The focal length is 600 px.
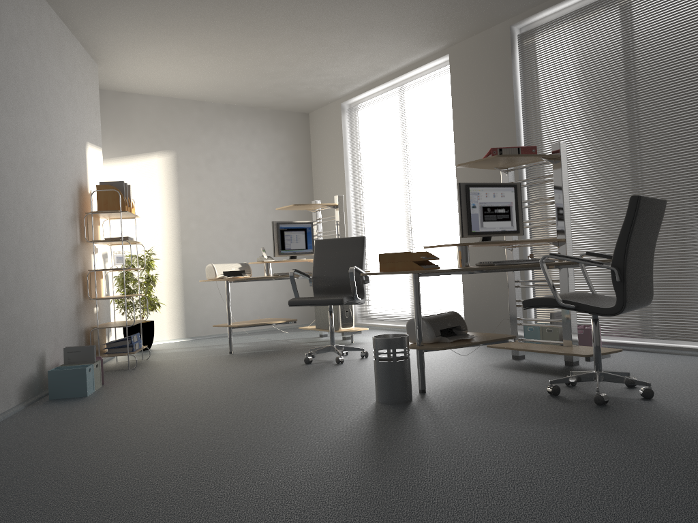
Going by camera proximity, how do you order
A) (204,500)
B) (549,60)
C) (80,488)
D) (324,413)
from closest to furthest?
(204,500) < (80,488) < (324,413) < (549,60)

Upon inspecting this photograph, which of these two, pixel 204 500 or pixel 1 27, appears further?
pixel 1 27

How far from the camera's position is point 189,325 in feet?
24.4

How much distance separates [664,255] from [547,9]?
2363 millimetres

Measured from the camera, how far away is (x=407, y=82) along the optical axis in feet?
23.0

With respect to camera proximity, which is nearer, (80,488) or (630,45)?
(80,488)

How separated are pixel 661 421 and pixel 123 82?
6.28m

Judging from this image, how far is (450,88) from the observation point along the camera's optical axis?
251 inches

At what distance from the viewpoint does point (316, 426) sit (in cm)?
297

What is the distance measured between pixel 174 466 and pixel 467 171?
176 inches

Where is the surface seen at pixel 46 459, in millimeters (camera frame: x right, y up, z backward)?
(-1334, -874, -2667)

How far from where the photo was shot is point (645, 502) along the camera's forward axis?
1.85m

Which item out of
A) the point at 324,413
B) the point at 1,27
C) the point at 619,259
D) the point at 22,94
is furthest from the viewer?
the point at 22,94

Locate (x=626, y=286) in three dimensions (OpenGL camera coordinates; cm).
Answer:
(138, -12, -300)

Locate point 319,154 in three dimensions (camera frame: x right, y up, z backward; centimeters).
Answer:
(-41, 149, -838)

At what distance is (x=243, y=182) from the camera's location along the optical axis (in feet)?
26.0

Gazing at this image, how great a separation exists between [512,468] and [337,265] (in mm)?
3284

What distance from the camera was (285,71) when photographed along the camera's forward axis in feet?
22.0

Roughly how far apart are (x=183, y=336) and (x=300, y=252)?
2022 millimetres

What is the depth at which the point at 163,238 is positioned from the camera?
7.31 meters

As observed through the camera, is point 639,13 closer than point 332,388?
No

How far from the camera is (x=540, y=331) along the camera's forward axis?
503 centimetres

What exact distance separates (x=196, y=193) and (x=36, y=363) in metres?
3.77
